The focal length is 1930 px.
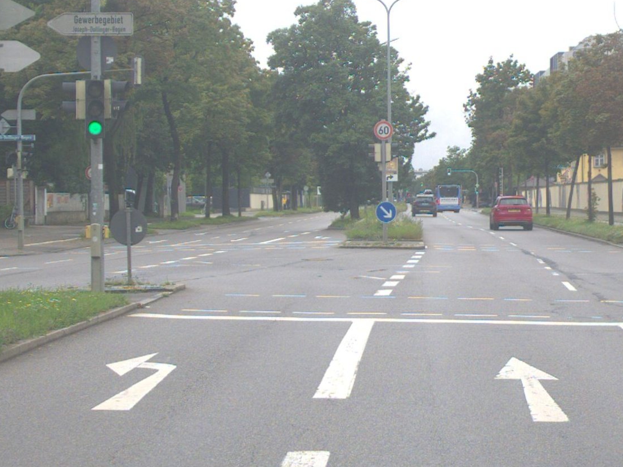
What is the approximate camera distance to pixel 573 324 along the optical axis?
22.9 metres

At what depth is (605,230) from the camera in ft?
236

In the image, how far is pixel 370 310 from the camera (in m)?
25.1

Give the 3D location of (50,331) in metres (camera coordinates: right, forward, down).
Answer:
(-2.56, 18.98, 0.95)

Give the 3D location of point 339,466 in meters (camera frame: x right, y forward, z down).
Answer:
(0.16, 10.78, 1.29)

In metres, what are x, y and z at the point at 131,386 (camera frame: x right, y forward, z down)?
(-1.40, 15.01, 1.18)

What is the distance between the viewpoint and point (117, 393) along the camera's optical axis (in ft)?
47.6

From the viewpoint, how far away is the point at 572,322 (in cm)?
2305

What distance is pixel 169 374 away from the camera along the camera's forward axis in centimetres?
1628

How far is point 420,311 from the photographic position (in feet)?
82.1

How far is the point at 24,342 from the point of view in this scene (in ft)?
57.6

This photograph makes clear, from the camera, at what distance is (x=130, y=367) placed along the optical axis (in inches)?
660
